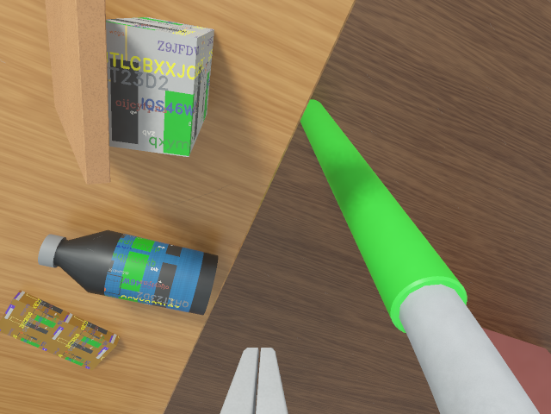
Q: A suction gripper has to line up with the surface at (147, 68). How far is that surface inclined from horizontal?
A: about 0°
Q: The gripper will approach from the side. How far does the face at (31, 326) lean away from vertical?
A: about 79°
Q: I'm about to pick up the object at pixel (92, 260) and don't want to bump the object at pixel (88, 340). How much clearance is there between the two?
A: about 3 inches
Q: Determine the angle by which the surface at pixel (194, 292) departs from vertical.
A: about 71°
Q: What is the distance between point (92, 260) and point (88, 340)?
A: about 6 inches
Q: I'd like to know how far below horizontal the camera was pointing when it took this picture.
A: about 63°
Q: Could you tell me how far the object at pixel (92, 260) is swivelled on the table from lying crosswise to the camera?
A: about 18°
